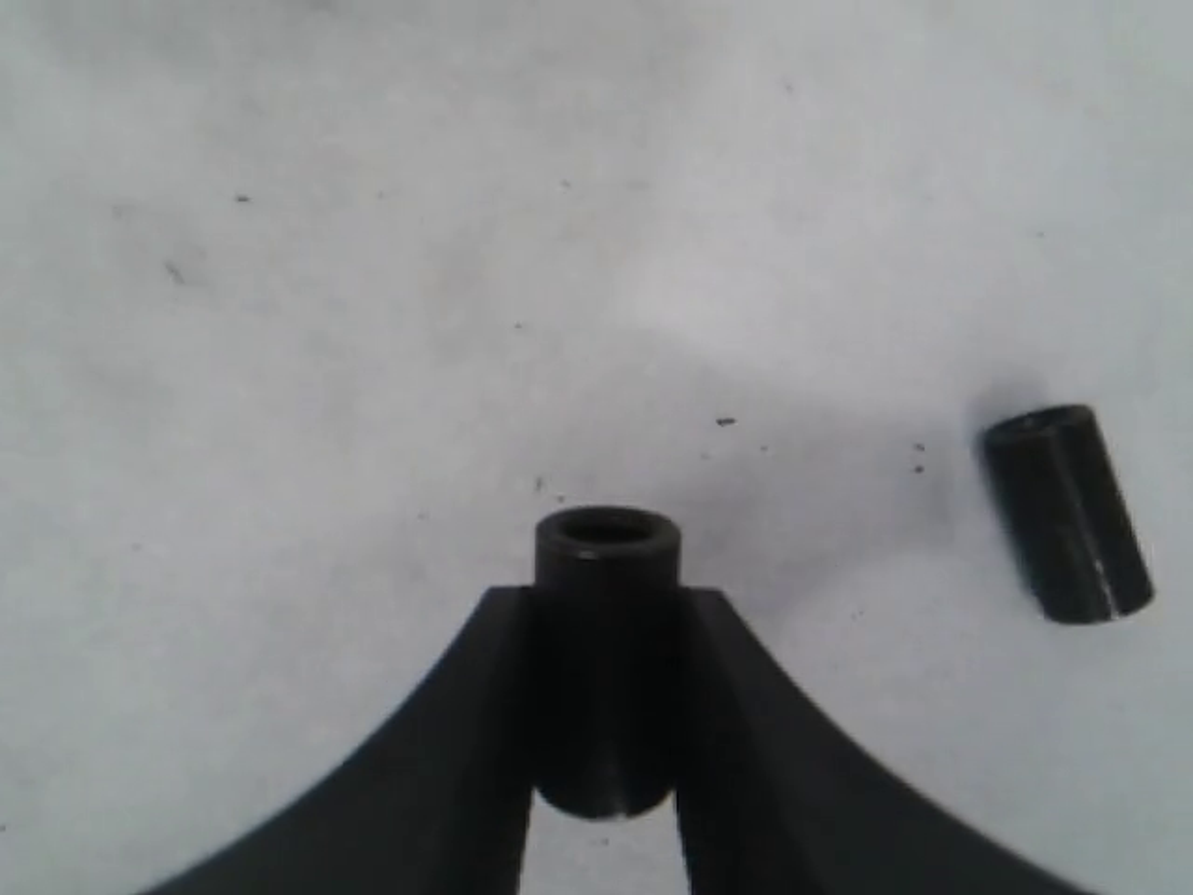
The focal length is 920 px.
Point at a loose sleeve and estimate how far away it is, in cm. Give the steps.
Location: (1067, 515)
Edge pixels: (1030, 413), (1099, 622)
Size in pixels = sqrt((1099 - 1030)**2 + (622 - 413)**2) = 220 px
True size ~ 4.0 cm
Depth = focal length * true size / size in pixels = 920 * 4.0 / 220 = 16.7 cm
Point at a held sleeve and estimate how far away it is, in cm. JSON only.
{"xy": [608, 560], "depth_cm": 10.5}
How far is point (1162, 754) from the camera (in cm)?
18.8
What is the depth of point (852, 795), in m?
0.072
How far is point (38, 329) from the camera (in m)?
0.143
